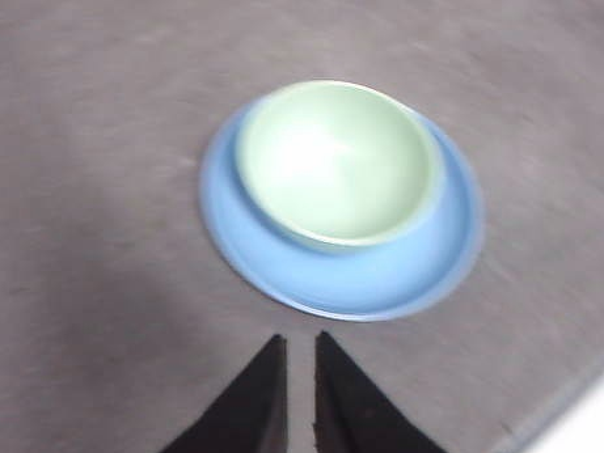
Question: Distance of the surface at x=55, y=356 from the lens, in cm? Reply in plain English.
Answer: The surface at x=55, y=356 sits 37.8 centimetres from the camera.

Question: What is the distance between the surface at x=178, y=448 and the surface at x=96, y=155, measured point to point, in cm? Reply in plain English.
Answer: The direct distance between the surface at x=178, y=448 and the surface at x=96, y=155 works out to 40.8 centimetres.

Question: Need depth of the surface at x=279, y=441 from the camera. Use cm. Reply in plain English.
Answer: From where the picture was taken, the surface at x=279, y=441 is about 10.8 centimetres away.

